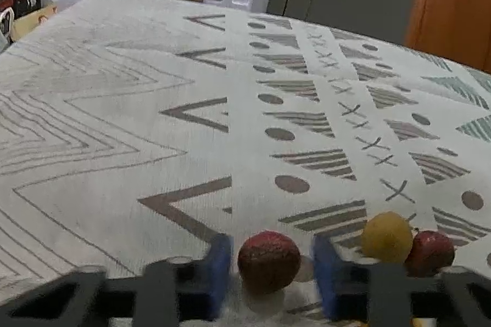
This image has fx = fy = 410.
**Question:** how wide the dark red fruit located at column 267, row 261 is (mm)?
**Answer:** Somewhere near 26mm.

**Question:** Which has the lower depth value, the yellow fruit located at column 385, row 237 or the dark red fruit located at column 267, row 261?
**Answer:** The dark red fruit, it seems.

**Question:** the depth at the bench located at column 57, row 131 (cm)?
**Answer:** Around 20.7cm.

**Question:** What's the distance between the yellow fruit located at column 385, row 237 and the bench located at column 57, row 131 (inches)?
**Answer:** The distance is about 7.2in.

